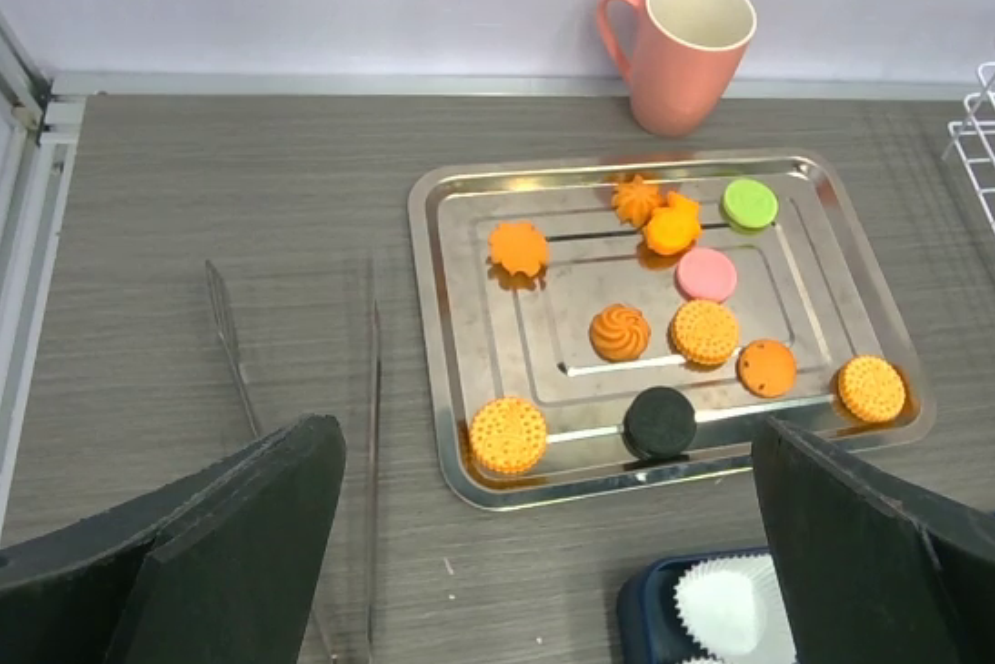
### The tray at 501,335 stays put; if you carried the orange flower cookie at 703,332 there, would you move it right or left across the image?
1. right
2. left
2

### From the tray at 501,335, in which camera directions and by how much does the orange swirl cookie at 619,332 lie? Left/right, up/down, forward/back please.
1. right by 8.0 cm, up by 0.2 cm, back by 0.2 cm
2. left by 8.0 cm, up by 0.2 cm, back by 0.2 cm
1

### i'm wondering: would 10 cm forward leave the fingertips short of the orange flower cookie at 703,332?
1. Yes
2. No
1

